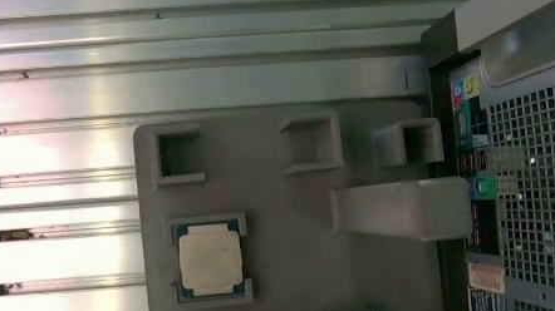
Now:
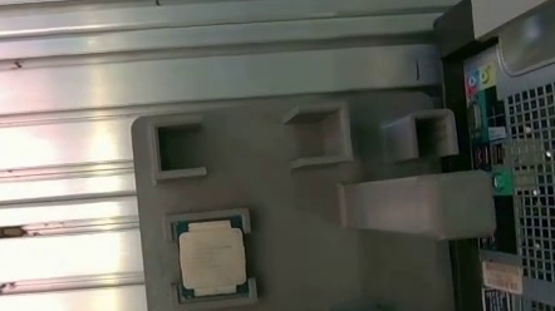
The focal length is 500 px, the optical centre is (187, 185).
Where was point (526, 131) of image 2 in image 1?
[507, 138]
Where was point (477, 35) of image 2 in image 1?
[461, 48]
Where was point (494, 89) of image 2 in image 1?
[477, 99]
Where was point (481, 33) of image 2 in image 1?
[464, 45]
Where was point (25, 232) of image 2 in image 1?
[32, 235]
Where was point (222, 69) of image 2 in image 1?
[220, 79]
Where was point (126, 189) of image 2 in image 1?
[128, 194]
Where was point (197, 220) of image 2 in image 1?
[196, 223]
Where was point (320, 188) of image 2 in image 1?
[314, 193]
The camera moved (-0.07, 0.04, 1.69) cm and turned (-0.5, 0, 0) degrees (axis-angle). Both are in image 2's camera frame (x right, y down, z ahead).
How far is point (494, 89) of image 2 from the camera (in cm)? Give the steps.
Match in image 1: (477, 99)
Lens distortion: small
Without the rotation = (477, 99) rotated by (0.5, 0, 0) degrees = (477, 95)
Parallax in x = 477 - 494 = -17 px
Pixels from centre = 477 - 187 = 290 px
Depth = (focal length · move right - pixels from centre · move ahead) / parallax = (500 · (-0.07) - 290 · 1.69) / (-17) = (-35 - 490.1) / (-17) = -525.1 / (-17) = 30.9 cm
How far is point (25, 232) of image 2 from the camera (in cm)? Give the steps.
Match in image 1: (32, 235)
Lens distortion: small
Without the rotation = (32, 235) rotated by (0.5, 0, 0) degrees = (32, 231)
Parallax in x = 32 - 25 = 7 px, too small to triangulate
Estimated depth ≈ 35.5 cm
